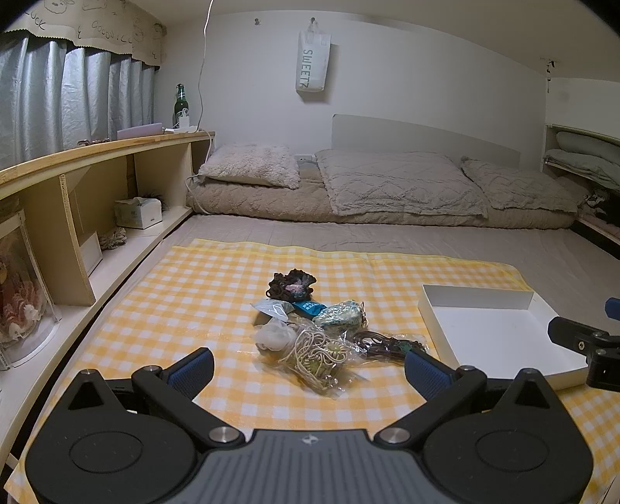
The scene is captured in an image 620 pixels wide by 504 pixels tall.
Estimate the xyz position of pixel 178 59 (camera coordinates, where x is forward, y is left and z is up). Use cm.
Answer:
(97.3, 63.4, 107.5)

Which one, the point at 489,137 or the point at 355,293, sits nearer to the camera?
the point at 355,293

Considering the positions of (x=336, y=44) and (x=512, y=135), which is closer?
(x=336, y=44)

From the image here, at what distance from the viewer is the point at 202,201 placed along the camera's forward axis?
3.195 ft

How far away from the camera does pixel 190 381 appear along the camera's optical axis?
4.47 inches

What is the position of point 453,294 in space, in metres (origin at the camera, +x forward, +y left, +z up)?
(0.553, -0.299, -0.023)

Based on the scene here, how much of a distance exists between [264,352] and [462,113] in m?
1.529

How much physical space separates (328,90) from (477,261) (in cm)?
99.3

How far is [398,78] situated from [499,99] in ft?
2.093

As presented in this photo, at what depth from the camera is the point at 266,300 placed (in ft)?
1.705

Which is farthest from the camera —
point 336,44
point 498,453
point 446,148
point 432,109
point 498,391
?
point 446,148

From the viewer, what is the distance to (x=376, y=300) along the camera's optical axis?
595 mm

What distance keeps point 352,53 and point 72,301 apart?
142.8 cm

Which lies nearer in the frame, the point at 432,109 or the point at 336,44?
the point at 336,44

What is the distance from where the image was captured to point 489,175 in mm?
1158

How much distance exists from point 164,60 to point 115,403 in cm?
157.9

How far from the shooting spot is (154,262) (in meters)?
0.638

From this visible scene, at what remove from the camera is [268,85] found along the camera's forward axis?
110.2cm

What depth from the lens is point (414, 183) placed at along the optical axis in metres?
1.073

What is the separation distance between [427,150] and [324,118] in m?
0.547

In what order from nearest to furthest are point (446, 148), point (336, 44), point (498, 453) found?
point (498, 453), point (336, 44), point (446, 148)

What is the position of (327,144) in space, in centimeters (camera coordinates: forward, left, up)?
(126.5, -8.2, 65.6)

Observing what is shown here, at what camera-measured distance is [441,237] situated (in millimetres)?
940
